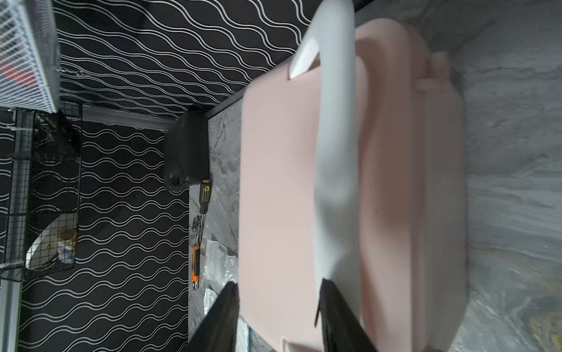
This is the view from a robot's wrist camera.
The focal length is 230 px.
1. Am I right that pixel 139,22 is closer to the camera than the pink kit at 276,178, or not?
No.
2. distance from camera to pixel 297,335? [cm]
15.2 centimeters.
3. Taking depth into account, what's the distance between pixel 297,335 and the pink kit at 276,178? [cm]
9.8 centimeters.
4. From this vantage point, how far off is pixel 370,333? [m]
0.118 meters.
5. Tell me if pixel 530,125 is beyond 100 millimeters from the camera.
Yes.
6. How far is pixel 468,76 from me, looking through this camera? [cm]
20.5 centimeters.
